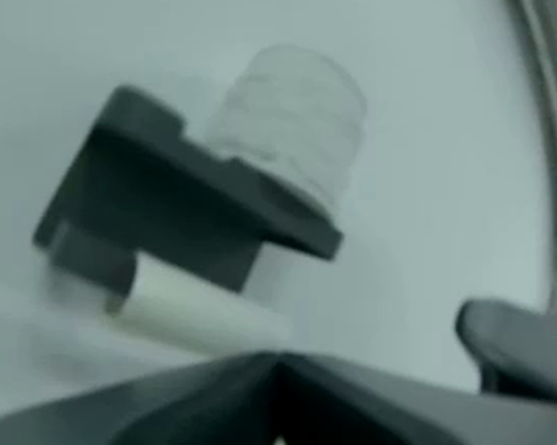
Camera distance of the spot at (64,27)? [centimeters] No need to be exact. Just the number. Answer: 16
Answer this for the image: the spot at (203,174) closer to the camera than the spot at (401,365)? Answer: Yes
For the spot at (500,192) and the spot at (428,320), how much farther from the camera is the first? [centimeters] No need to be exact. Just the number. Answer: 18
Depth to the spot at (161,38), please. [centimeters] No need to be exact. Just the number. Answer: 20
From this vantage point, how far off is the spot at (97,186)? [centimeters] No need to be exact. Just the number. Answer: 19
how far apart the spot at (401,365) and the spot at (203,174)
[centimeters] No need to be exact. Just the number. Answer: 46
